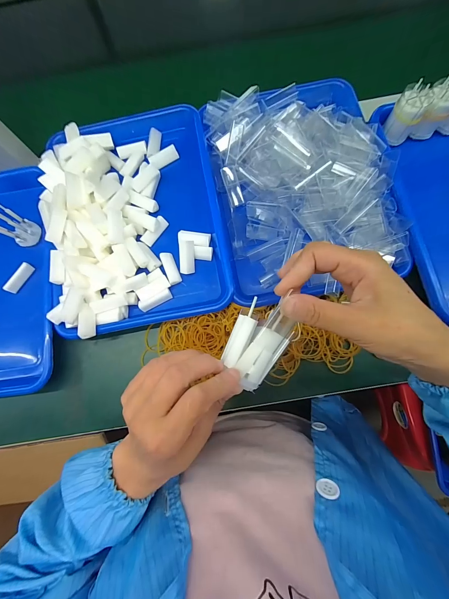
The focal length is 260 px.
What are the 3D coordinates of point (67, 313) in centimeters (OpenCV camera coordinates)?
(-20.2, 1.8, 33.6)

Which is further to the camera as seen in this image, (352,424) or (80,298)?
(352,424)

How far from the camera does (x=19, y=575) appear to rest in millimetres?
250

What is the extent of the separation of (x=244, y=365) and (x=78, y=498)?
0.639 feet

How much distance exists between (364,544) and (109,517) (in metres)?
0.206

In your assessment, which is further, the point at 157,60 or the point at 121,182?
the point at 157,60

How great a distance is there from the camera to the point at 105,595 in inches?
8.06

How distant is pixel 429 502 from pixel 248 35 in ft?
3.103

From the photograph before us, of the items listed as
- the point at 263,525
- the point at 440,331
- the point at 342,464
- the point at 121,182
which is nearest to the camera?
the point at 440,331

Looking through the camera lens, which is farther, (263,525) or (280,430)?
(280,430)

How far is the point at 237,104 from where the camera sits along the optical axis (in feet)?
1.305

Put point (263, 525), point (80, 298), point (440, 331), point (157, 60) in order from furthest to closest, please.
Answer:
point (157, 60) > point (80, 298) > point (263, 525) > point (440, 331)

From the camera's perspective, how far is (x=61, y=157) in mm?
382

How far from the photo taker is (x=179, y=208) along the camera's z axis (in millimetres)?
438

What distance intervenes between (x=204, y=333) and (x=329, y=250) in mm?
203

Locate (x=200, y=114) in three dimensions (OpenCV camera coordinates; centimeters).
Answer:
(-3.6, -28.4, 40.0)

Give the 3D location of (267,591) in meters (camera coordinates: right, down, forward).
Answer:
(0.029, 0.197, 0.176)

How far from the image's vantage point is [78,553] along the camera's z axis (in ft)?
0.794

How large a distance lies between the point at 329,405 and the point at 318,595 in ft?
1.002

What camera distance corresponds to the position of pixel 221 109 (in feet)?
1.312

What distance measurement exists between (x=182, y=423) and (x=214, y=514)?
0.121 m

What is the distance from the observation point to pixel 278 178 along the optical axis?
0.374 m

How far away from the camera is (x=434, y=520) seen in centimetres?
22.9
